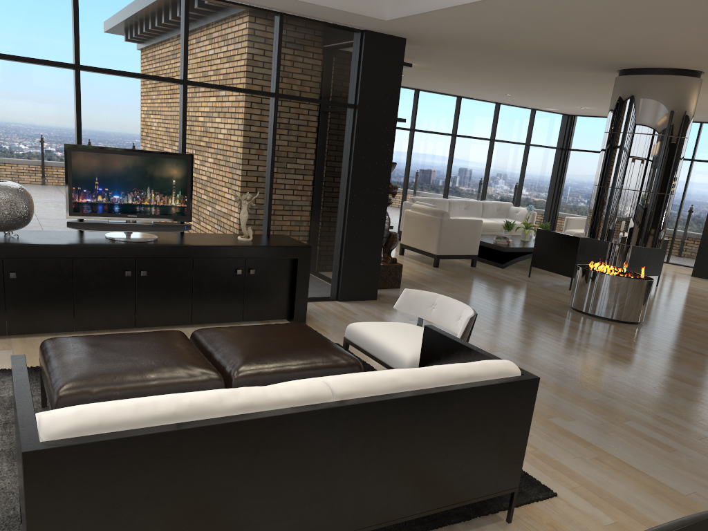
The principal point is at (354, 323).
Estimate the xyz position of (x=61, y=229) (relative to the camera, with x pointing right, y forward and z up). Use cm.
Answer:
(-248, 519, 81)

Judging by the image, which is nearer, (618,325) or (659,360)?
(659,360)

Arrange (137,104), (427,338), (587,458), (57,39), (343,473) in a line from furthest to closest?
(137,104) → (57,39) → (587,458) → (427,338) → (343,473)

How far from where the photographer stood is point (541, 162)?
13066mm

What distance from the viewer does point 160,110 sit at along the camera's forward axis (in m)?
5.30

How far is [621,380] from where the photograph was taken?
509cm

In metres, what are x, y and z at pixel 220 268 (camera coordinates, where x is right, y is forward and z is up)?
(-1.15, 5.26, 0.48)

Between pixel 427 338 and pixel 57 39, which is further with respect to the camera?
pixel 57 39

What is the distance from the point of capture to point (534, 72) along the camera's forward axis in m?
7.54

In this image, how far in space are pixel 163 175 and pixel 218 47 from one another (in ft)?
4.38

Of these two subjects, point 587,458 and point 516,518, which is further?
point 587,458

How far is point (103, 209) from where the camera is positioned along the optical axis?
4.85 meters

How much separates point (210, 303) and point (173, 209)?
85 cm

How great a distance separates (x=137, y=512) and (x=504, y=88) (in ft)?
30.5

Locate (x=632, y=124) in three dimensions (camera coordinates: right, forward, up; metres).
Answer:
(3.00, 6.59, 2.16)

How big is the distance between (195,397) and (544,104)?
11173mm

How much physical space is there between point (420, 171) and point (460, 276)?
3559mm

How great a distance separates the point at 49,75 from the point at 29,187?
35.5 inches

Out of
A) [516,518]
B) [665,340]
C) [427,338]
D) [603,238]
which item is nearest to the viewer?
[516,518]

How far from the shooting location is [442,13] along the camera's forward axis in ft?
16.1

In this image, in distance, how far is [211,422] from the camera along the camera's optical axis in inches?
78.0

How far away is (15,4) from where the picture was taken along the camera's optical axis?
15.0 ft

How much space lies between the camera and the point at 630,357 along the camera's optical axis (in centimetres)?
575
